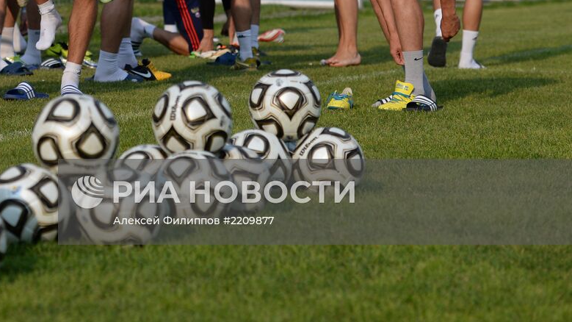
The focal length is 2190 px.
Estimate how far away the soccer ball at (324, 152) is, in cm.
873.4
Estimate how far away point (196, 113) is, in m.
8.594
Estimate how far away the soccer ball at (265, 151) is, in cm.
863.3
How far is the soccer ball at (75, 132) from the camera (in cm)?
804.7
